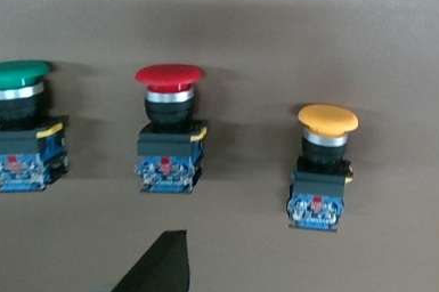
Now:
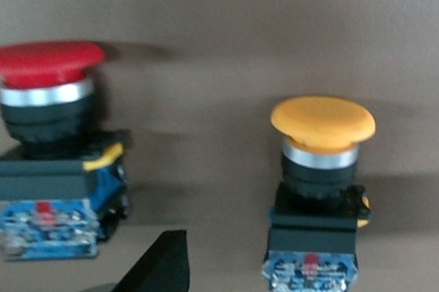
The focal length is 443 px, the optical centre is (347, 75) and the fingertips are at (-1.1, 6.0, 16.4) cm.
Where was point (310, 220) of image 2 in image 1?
[318, 176]
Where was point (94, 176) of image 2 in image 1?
[193, 145]
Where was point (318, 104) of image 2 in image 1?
[326, 109]
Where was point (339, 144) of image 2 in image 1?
[337, 132]
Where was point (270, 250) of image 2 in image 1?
[293, 192]
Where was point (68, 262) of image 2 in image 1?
[175, 195]
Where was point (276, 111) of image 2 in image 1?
[301, 111]
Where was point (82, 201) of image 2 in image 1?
[188, 158]
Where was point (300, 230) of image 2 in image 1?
[311, 182]
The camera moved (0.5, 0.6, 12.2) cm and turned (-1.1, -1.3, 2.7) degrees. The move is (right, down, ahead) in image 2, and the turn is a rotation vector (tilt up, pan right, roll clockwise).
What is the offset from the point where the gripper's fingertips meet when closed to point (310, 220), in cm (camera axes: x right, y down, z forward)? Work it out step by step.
Same point in image 1: (318, 176)
Lens distortion: small
Corrected for the turn = (318, 176) rotated by (1.1, 1.3, -2.7) degrees = (333, 168)
Disparity in y = 168 − 220 = -52 px
Pixels from centre = 168 − 75 = 93 px
Depth = (focal length × move down − pixels from centre × move ahead) ÷ disparity = (443 × 0.6 − 93 × 12.2) ÷ (-52) = (265.8 − 1134.6) ÷ (-52) = -868.8 ÷ (-52) = 16.7 cm
Right of the camera = (x − centre x) × depth ÷ focal length = (310 − 347) × 16.7 ÷ 443 = -1.4 cm
Down from the camera = (y − centre y) × depth ÷ focal length = (220 − 75) × 16.7 ÷ 443 = 5.5 cm
Offset = (right, down, depth) − fingertips = (-1.4, 5.5, 16.7) − (-1.1, 6.0, 16.4) = (-0.3, -0.5, 0.3) cm
If I closed now, would that point be between the fingertips? yes
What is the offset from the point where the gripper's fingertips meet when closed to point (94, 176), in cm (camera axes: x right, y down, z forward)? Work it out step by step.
Same point in image 1: (193, 145)
Lens distortion: small
Corrected for the turn = (193, 145) rotated by (1.1, 1.3, -2.7) degrees = (208, 143)
Disparity in x = 208 − 94 = 114 px
Pixels from centre = 208 − 347 = -139 px
Depth = (focal length × move right − pixels from centre × move ahead) ÷ disparity = (443 × 0.5 − (-139) × 12.2) ÷ 114 = (221.5 − (-1695.8)) ÷ 114 = 1917.3 ÷ 114 = 16.8 cm
Right of the camera = (x − centre x) × depth ÷ focal length = (94 − 347) × 16.8 ÷ 443 = -9.6 cm
Down from the camera = (y − centre y) × depth ÷ focal length = (176 − 75) × 16.8 ÷ 443 = 3.8 cm
Offset = (right, down, depth) − fingertips = (-9.6, 3.8, 16.8) − (-1.1, 6.0, 16.4) = (-8.5, -2.2, 0.4) cm
If I closed now, would that point be between the fingertips? no
